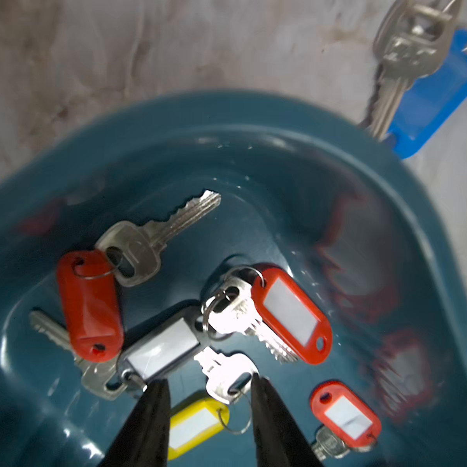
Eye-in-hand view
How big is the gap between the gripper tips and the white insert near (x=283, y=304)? 4.5 centimetres.
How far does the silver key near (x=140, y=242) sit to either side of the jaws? 2.9 centimetres to the left.
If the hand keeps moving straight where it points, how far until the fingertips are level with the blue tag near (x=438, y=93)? 4.9 centimetres.
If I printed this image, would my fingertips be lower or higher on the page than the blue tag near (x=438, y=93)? Lower.
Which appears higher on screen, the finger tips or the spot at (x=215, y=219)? The spot at (x=215, y=219).
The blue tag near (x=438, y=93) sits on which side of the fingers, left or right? Right.
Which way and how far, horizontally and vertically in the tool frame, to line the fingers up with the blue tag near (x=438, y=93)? 8.4 centimetres to the right / 9.0 centimetres up.
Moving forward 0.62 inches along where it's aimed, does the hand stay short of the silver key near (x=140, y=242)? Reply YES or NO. YES.
